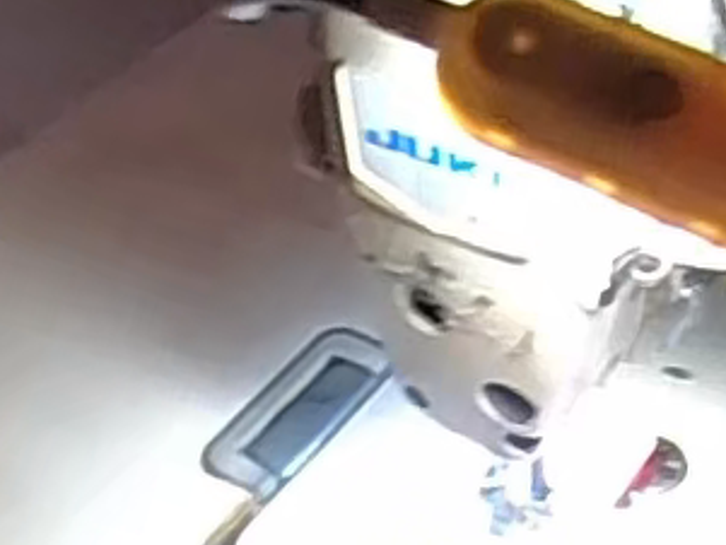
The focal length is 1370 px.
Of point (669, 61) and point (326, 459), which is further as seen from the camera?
point (326, 459)

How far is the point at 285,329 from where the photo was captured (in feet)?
1.82

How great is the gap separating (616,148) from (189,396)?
1.014 feet

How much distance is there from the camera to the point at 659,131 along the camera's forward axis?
9.28 inches

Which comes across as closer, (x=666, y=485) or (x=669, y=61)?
(x=669, y=61)

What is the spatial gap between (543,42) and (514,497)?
223 millimetres

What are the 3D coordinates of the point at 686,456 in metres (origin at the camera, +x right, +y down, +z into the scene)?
(0.111, 0.063, 0.464)

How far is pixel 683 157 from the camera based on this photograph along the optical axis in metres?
0.23

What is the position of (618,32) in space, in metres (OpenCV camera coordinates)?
(0.046, -0.043, 0.242)

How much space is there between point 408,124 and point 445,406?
0.11 m

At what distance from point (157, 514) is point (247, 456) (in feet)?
0.12

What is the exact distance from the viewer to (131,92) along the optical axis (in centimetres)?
65.2

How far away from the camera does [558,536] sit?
446 millimetres

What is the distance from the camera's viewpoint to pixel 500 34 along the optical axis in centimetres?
24.7

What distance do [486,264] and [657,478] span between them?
0.17 m

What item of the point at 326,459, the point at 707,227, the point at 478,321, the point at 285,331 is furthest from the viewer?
the point at 285,331

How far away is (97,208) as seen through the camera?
590 mm

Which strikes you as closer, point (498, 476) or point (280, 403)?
point (498, 476)

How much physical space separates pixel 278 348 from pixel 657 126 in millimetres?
324

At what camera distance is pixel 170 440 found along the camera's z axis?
50.2 cm

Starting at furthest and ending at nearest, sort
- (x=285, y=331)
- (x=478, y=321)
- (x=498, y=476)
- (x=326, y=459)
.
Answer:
(x=285, y=331) > (x=326, y=459) > (x=498, y=476) > (x=478, y=321)

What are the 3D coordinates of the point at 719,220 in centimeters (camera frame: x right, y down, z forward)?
(6.1, -0.9, 23.1)

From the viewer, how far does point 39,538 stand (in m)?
0.48
